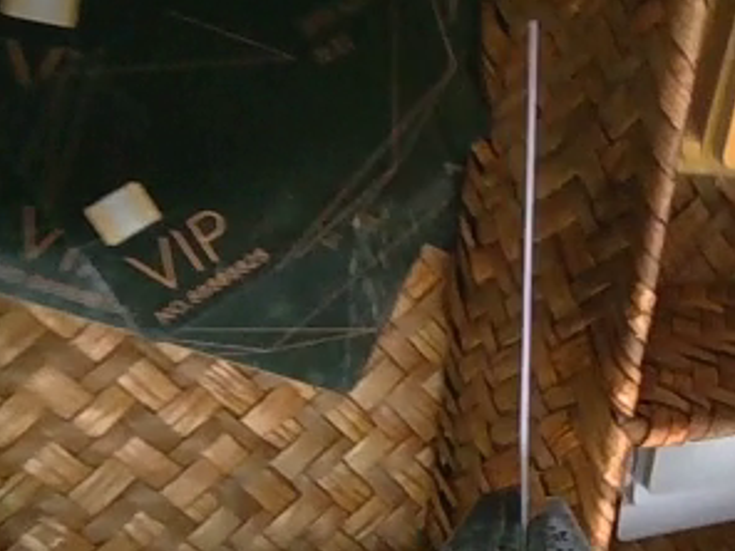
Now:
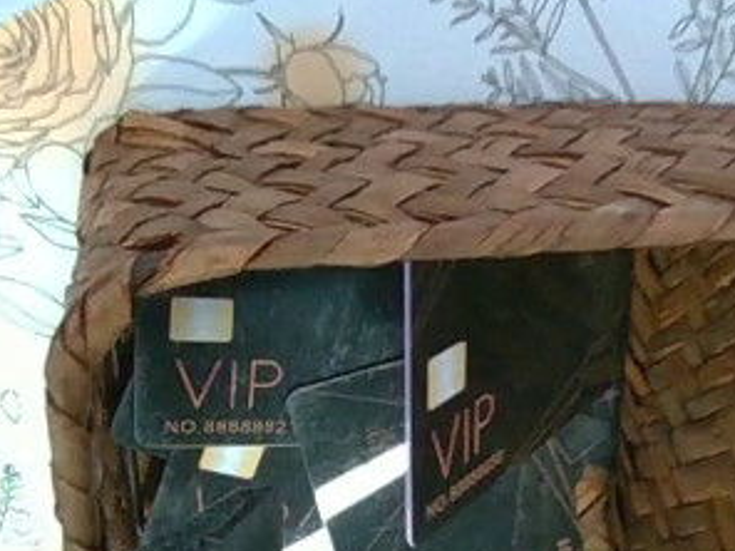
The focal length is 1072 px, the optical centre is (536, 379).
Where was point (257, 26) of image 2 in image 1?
out of view
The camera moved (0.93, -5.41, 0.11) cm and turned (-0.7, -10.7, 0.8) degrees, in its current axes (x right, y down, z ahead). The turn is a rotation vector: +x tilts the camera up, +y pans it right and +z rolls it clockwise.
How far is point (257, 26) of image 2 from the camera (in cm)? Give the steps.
Match in image 1: out of view, so can't triangulate
Estimated depth ≈ 19.2 cm
